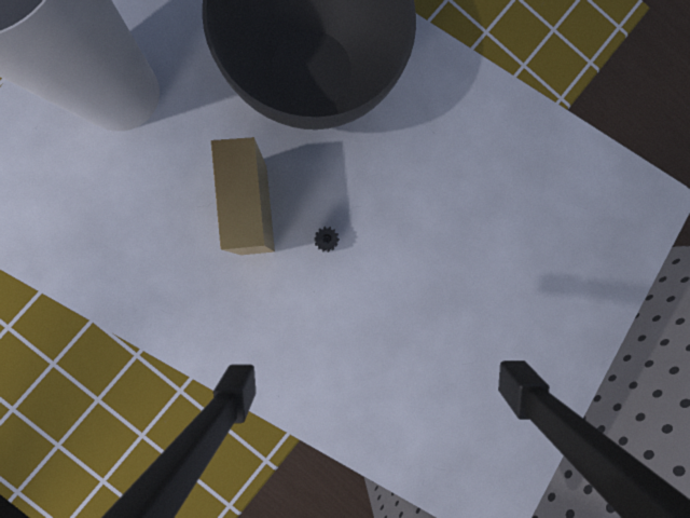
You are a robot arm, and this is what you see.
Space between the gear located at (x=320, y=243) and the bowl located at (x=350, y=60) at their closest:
78 mm
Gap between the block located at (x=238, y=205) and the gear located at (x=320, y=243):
35 mm
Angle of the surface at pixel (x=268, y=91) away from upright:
46 deg
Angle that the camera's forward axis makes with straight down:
5 deg
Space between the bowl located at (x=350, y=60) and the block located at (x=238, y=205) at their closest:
20 mm
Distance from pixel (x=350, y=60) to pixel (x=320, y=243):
168 mm
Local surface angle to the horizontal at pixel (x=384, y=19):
63 deg
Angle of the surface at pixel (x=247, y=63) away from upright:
39 deg
